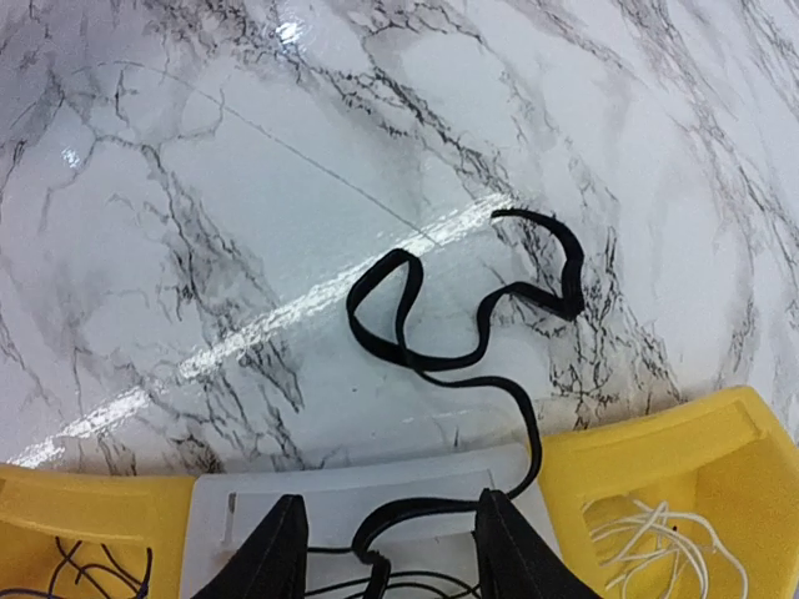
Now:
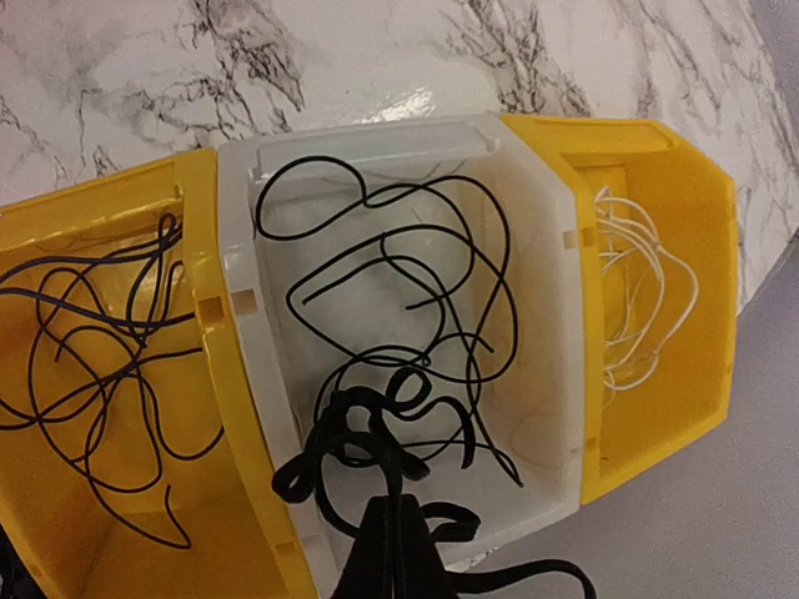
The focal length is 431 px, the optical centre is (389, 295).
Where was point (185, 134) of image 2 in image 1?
[176, 422]
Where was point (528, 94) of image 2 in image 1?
[591, 366]
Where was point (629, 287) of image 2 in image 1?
[679, 560]
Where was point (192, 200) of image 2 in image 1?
[158, 569]
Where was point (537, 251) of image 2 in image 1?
out of view
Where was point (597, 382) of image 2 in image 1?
out of view
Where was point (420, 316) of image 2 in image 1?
out of view
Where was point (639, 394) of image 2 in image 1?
out of view
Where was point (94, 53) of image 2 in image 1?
[81, 305]
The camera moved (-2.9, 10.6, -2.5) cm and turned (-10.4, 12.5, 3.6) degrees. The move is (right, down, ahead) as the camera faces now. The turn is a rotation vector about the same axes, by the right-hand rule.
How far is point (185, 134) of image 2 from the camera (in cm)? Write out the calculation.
In image 1: (176, 422)
Lens distortion: too large to triangulate
Estimated depth ≈ 17.3 cm
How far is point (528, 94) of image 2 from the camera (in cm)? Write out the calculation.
In image 1: (591, 366)
Lens distortion: too large to triangulate
Estimated depth ≈ 21.5 cm
